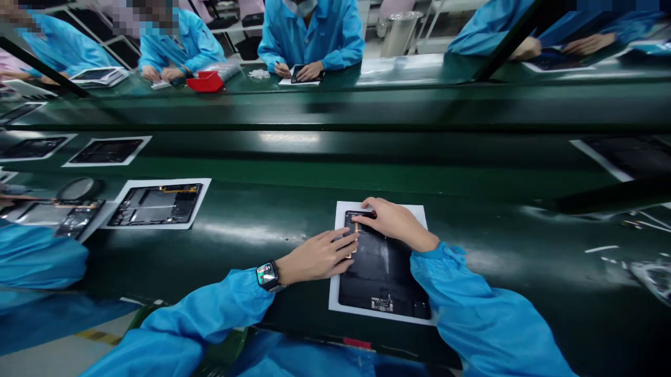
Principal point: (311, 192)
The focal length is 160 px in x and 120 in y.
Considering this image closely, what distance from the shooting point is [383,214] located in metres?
0.312

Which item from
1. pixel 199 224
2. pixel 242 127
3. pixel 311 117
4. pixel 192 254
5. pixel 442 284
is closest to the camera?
pixel 442 284

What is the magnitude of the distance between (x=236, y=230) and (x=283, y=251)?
0.138 metres

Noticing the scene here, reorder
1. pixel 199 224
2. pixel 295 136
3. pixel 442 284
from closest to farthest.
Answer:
pixel 442 284 → pixel 199 224 → pixel 295 136

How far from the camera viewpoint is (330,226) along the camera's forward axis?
38.0 cm

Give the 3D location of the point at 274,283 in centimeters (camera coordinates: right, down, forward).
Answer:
(-6.0, 19.8, 26.5)

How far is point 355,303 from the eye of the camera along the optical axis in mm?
303

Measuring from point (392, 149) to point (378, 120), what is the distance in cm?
22.3

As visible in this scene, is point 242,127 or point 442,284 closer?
point 442,284

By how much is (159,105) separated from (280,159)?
2.802ft

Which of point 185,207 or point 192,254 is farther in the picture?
point 185,207

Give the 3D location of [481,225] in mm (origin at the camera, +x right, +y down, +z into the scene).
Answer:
(368, 96, 352)

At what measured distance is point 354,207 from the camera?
393 millimetres

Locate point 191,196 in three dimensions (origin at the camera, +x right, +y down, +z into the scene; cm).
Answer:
(-34.6, 1.8, 46.7)

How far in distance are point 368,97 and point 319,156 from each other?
1.422 feet

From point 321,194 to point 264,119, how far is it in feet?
1.983

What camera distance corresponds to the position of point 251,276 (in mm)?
286

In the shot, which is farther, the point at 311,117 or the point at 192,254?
the point at 311,117

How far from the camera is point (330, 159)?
51.5cm

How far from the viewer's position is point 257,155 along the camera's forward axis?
535 mm

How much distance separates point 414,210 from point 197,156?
0.681m

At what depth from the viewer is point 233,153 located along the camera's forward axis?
546 mm

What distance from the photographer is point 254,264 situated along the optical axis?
0.355m
